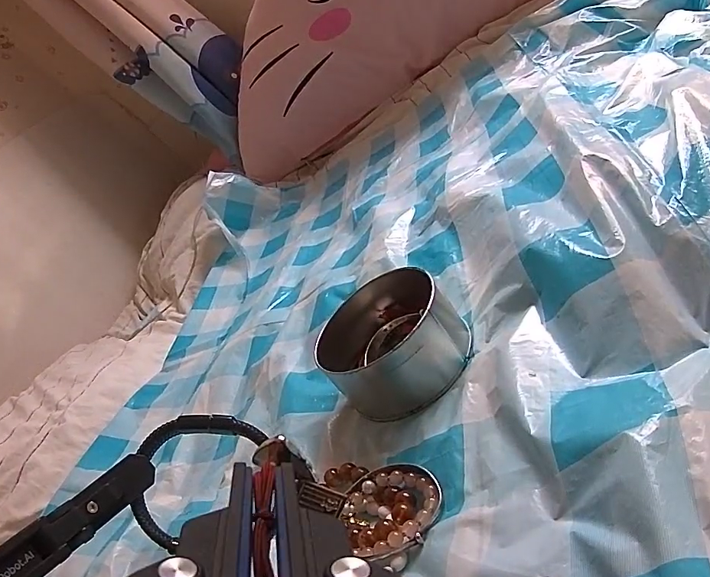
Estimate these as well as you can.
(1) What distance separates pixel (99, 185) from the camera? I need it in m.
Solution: 1.130 m
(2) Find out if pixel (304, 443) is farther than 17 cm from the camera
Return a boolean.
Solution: true
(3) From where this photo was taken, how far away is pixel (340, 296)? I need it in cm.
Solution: 45.9 cm
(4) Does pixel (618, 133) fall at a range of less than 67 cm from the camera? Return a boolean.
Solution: true
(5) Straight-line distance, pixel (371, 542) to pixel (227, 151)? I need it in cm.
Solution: 103.7 cm
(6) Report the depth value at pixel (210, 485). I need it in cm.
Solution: 37.8 cm
